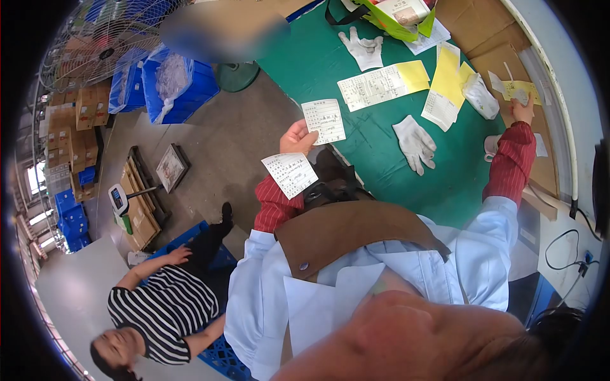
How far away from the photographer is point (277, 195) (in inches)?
13.50

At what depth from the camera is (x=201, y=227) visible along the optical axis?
5.123 ft

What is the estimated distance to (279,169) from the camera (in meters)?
0.344

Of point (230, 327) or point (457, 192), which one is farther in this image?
point (457, 192)

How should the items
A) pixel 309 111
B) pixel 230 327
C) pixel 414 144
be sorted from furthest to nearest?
pixel 414 144 > pixel 309 111 > pixel 230 327

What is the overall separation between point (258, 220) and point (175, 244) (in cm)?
130.7

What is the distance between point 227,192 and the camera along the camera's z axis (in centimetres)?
156.3

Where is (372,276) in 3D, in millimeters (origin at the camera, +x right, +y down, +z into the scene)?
(66, 90, 183)

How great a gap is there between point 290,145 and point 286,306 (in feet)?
0.872

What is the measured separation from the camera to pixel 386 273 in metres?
0.201

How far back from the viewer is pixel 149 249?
1930 mm

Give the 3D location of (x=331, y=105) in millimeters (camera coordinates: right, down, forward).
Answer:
(41, -165, 345)

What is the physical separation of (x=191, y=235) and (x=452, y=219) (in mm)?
1782

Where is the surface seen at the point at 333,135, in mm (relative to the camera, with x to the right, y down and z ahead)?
(48, -113, 380)

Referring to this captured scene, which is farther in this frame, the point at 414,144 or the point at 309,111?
the point at 414,144

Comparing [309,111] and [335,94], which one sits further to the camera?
[335,94]

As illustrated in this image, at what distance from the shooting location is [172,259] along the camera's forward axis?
2.459 ft

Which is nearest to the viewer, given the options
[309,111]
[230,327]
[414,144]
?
[230,327]

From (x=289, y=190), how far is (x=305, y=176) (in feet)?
0.132

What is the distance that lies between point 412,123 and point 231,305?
57.6 centimetres

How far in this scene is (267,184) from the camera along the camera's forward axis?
34.9cm

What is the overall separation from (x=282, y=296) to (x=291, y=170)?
220 mm

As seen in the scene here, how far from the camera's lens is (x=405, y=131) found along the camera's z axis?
482 mm
